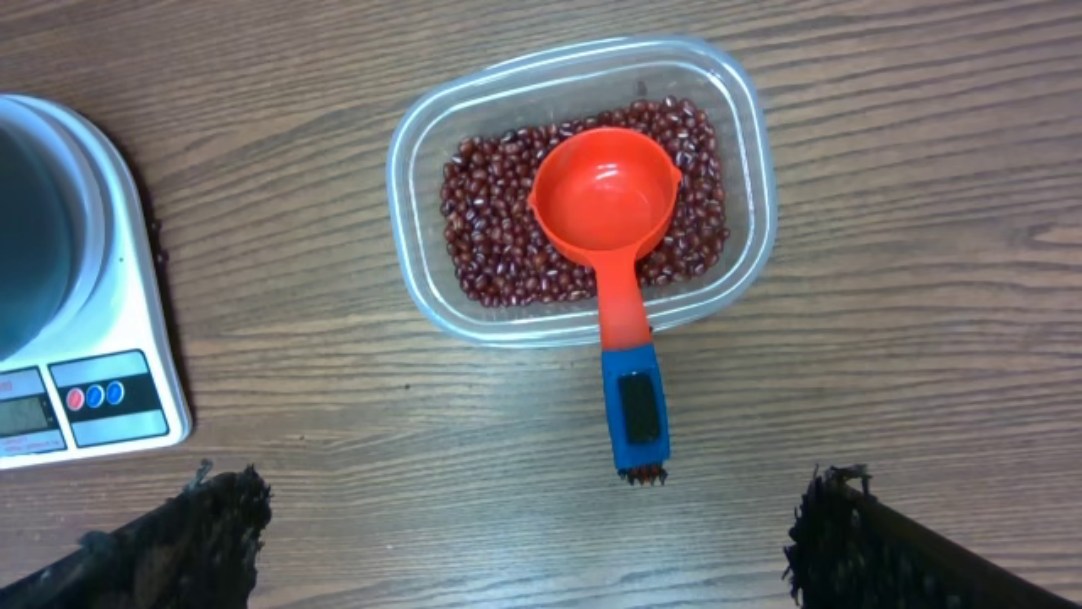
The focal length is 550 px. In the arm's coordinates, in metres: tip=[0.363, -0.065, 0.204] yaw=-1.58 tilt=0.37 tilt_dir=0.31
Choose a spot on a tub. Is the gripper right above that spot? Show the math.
Tub: pixel (746, 220)
Where the gripper would land: (585, 336)
Error right in the image: about 0.069 m
Error up in the image: about 0.060 m
Image right, in the arm's axes = (cos(yaw), sin(yaw)) = (cos(-1.58), sin(-1.58)) = (-0.009, -1.000)
Image up, in the arm's axes = (-sin(yaw), cos(yaw)) = (1.000, -0.009)
Move = error right * image right + error up * image up = 0.069 * (-0.009, -1.000) + 0.060 * (1.000, -0.009) = (0.059, -0.070) m
Target = tip + move = (0.363, -0.065) + (0.059, -0.070) = (0.422, -0.135) m
Distance to move = sqrt(0.059^2 + (-0.070)^2) = 0.092 m
Lined up (within 0.02 m)? 0.092 >= 0.02, so no
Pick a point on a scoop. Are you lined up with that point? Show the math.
Scoop: pixel (604, 200)
Where the gripper would land: (585, 336)
Error right in the image: about 0.009 m
Error up in the image: about 0.071 m
Image right, in the arm's axes = (cos(yaw), sin(yaw)) = (cos(-1.58), sin(-1.58)) = (-0.009, -1.000)
Image up, in the arm's axes = (-sin(yaw), cos(yaw)) = (1.000, -0.009)
Move = error right * image right + error up * image up = 0.009 * (-0.009, -1.000) + 0.071 * (1.000, -0.009) = (0.071, -0.010) m
Target = tip + move = (0.363, -0.065) + (0.071, -0.010) = (0.434, -0.075) m
Distance to move = sqrt(0.071^2 + (-0.010)^2) = 0.072 m
Lined up (within 0.02 m)? 0.072 >= 0.02, so no
